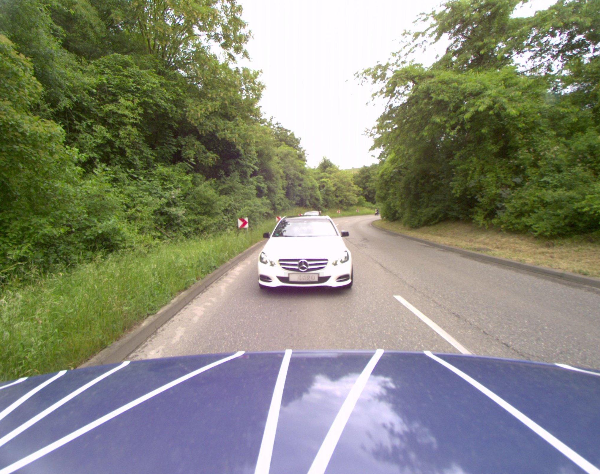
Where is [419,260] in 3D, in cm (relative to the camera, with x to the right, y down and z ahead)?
(377, 72, 892)

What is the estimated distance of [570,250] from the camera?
25.5 ft

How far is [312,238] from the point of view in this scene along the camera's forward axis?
23.8 ft

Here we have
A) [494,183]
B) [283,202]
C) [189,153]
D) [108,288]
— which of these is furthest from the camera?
[283,202]

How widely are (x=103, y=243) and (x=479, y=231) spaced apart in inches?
543

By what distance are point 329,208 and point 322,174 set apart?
717cm

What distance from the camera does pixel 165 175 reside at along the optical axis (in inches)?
404

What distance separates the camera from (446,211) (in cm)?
1538

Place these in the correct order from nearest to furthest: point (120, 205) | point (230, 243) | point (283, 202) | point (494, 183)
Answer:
point (120, 205), point (230, 243), point (494, 183), point (283, 202)

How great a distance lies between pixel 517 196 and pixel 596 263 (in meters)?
3.71

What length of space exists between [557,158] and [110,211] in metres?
13.6

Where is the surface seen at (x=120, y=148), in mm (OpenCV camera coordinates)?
(-6045, -2969, 8597)

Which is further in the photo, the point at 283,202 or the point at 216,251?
the point at 283,202

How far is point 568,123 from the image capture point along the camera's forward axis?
921 cm

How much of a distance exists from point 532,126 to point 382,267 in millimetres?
7419

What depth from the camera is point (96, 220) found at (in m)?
7.12

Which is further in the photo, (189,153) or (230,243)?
(189,153)

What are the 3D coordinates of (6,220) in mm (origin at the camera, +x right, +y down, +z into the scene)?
(-4478, -255, 3915)

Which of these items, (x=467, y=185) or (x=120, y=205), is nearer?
(x=120, y=205)

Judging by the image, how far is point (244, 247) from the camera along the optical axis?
1050 centimetres

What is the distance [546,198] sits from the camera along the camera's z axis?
765 centimetres

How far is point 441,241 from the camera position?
12.4 meters

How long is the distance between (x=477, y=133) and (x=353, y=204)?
194 ft
